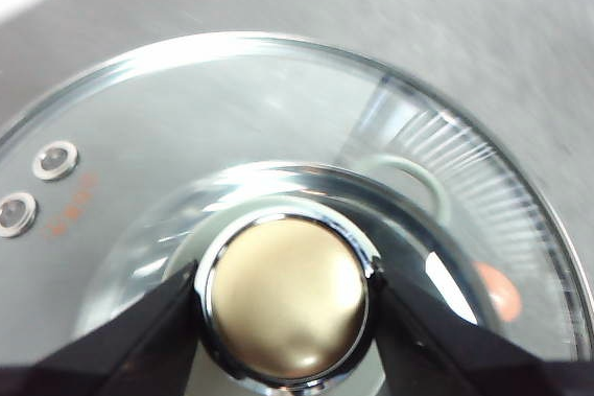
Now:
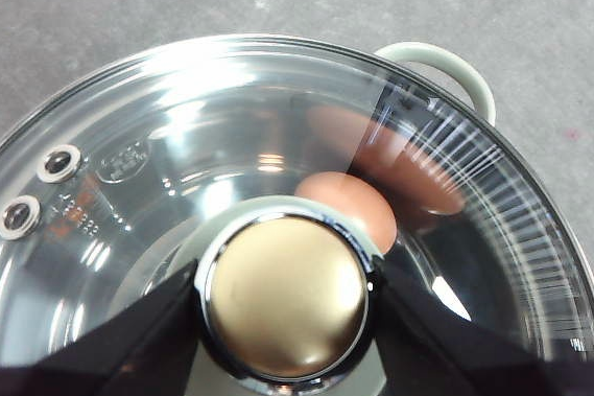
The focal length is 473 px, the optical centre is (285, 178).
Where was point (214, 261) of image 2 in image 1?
moved
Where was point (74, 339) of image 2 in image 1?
on the gripper
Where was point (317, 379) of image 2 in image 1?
moved
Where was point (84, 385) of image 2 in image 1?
on the gripper
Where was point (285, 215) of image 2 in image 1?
moved
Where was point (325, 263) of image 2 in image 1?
moved
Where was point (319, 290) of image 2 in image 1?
moved
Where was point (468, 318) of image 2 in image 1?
on the gripper
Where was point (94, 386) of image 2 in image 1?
on the gripper
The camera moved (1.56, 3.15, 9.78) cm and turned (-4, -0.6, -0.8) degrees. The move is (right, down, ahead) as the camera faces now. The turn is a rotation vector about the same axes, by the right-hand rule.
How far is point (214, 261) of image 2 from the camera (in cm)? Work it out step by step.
Match in image 1: it moved, so can't triangulate
Depth by eye ≈ 12.0 cm
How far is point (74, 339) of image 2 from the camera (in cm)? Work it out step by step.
Match in image 1: it moves with the camera, so can't triangulate
Depth by eye ≈ 8.8 cm
